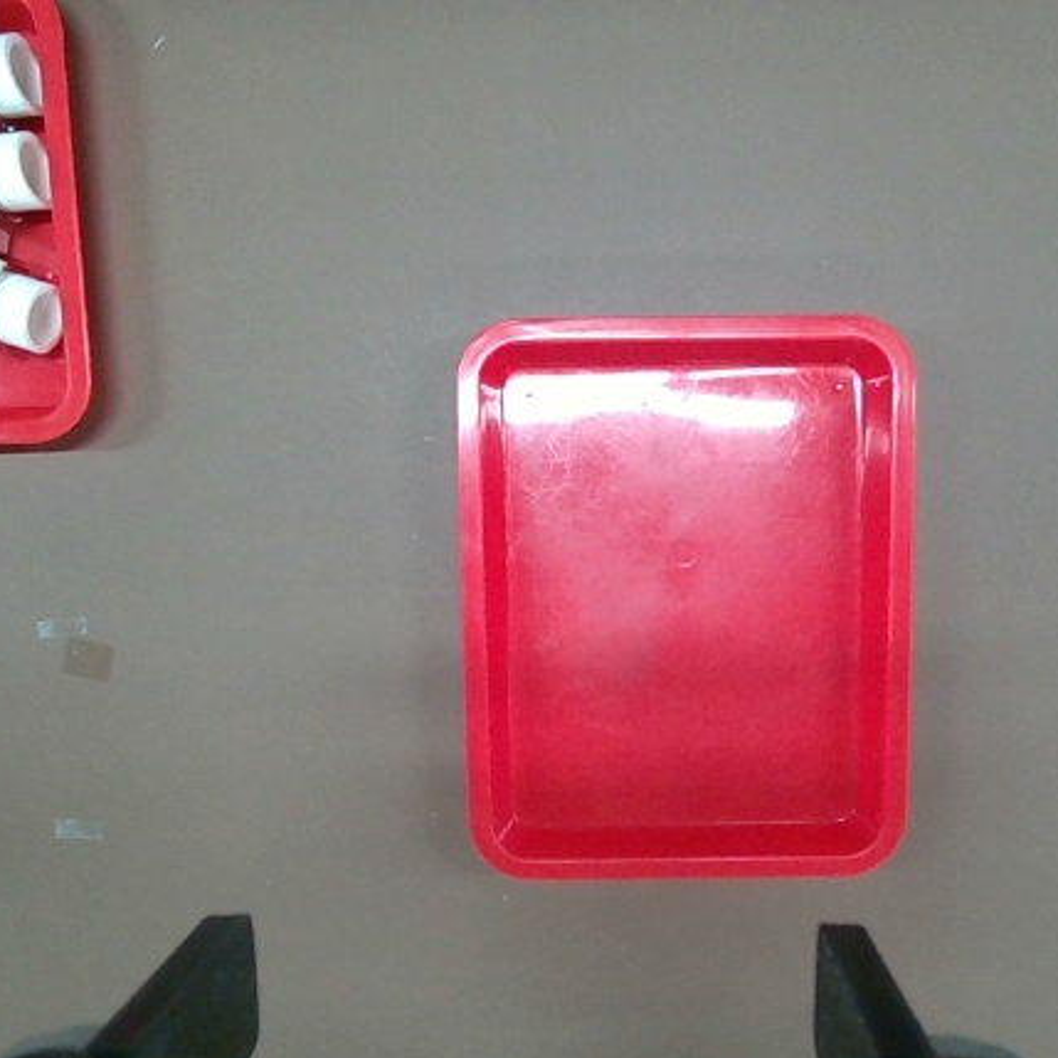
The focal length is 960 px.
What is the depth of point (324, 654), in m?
0.594
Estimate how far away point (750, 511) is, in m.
0.580
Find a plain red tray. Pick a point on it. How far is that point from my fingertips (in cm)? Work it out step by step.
Where the fingertips would meet: pixel (545, 943), depth ≈ 16.4 cm
Plain red tray: pixel (686, 595), depth ≈ 58.7 cm
Ahead = object depth − fingertip depth = 58.7 − 16.4 = 42.3 cm
Right of the fingertips ≈ 5.9 cm
Down from the fingertips ≈ -6.0 cm
Straight-line distance = √(ahead² + right² + down²) = √(42.3² + 5.9² + (-6.0)²) = 43.1 cm
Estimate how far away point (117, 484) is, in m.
0.583
